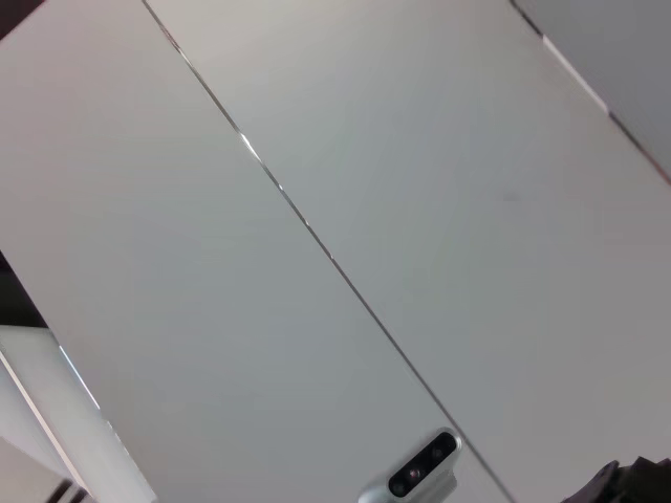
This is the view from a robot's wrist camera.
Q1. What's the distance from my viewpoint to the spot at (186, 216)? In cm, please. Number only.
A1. 88.5

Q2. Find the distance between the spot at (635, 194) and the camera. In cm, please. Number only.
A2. 83.0

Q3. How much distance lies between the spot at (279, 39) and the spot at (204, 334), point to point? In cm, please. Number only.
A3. 42.8

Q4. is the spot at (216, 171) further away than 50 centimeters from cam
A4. Yes

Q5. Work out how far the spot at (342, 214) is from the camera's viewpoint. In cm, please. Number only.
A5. 86.3

